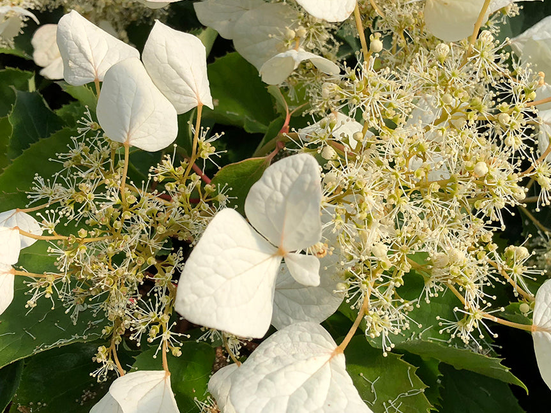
Operator: Camera-to-white bract pair at (255, 251) range?
Robot: 224 mm.
Operator: How wide do my fingers need to spread to hold the white bract pair at (255, 251)?
Robot: 36 mm.
Operator: Tell me the distance from the viewpoint to the white petal-like bract at (298, 389).
Robot: 217 mm.
